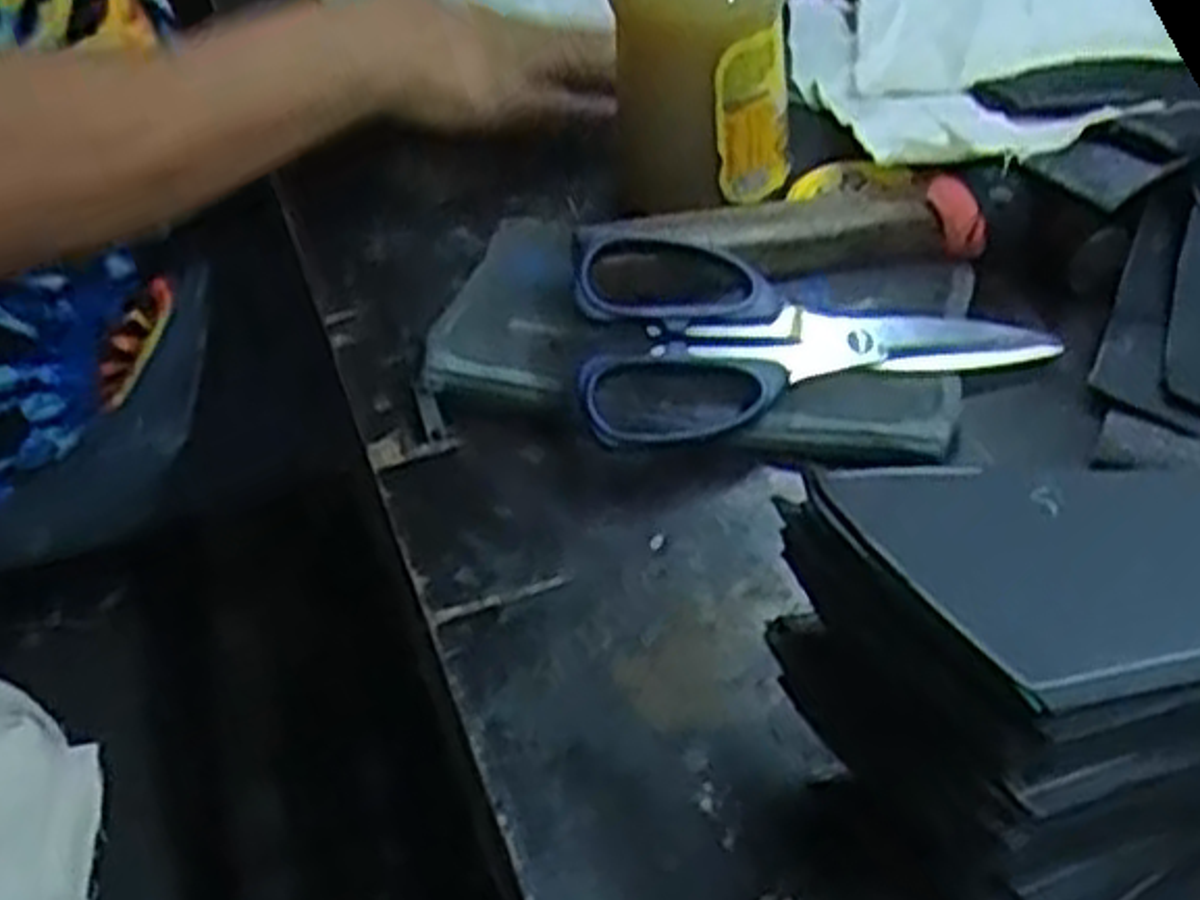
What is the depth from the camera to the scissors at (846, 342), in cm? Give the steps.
Edges: (591, 357), (1056, 357)
Actual size across the view ≈ 17.4 cm
Apparent size = 1056 − 591 = 465 px
Focal length ≈ 1350 px
Depth = focal length × actual size ÷ apparent size = 1350 × 17.4 ÷ 465 = 50.5 cm
